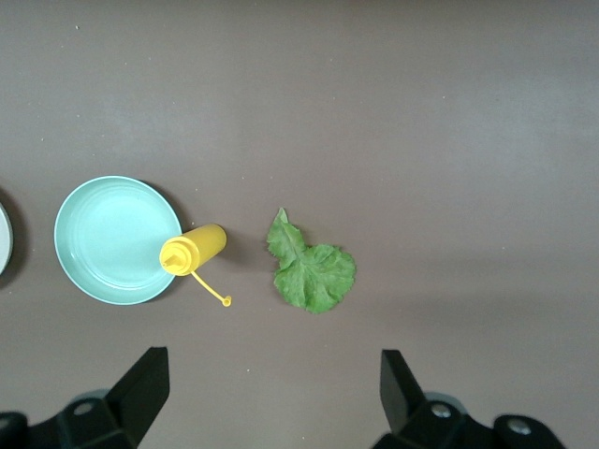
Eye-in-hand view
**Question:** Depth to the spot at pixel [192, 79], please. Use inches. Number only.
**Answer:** 20.9

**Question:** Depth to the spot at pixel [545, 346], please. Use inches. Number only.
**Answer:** 22.4

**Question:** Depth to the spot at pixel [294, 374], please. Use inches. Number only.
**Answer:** 23.3

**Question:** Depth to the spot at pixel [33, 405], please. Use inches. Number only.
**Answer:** 24.3

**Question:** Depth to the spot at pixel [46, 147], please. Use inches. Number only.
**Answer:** 21.8

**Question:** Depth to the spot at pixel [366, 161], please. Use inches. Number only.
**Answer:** 21.2

